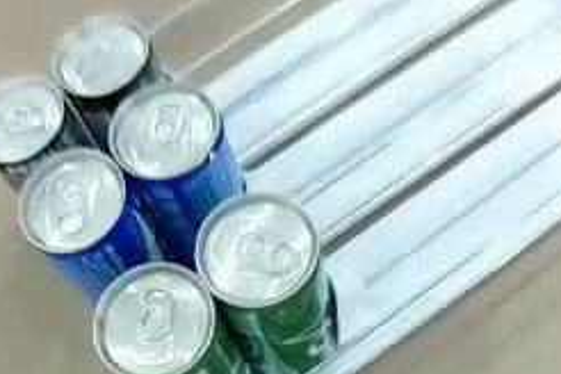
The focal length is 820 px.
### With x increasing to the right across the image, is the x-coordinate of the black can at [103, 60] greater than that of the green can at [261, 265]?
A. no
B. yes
A. no

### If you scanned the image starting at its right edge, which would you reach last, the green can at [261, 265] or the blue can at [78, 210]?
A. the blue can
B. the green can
A. the blue can

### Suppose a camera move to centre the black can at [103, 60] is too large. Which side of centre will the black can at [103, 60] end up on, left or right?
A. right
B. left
A. right

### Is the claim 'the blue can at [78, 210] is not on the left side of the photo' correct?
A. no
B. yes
A. no

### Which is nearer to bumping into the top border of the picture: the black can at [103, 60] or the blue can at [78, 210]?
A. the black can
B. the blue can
A. the black can

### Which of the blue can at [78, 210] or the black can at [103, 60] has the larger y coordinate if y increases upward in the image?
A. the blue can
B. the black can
B. the black can

